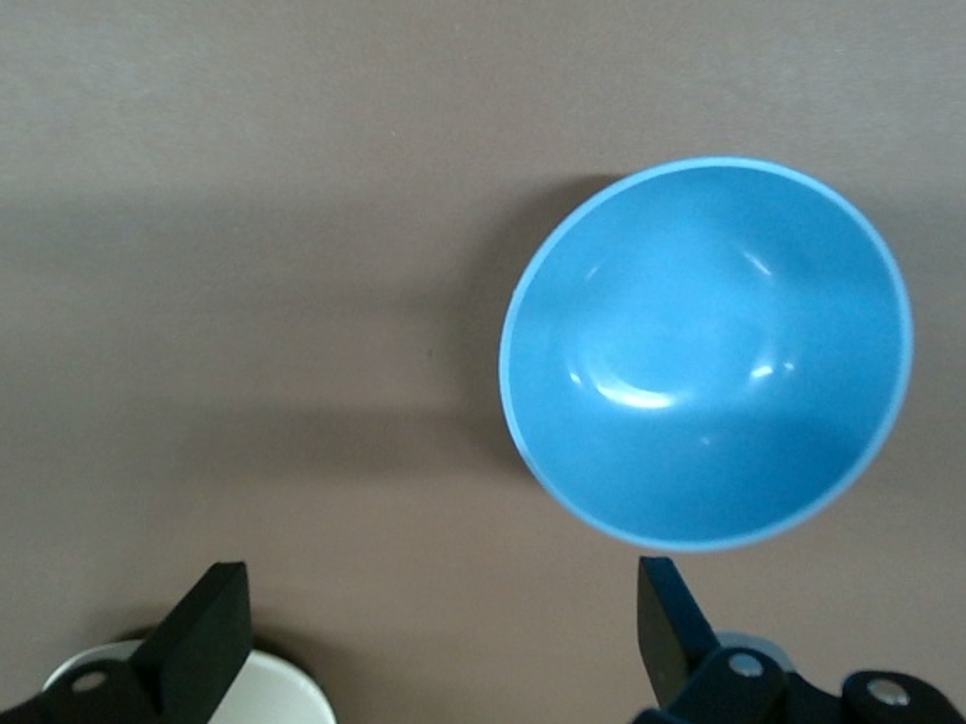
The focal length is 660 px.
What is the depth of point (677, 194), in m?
0.231
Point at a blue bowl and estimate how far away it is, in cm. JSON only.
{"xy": [707, 351], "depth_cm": 26.5}
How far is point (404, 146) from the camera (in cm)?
25.1
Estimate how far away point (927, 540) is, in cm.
29.2
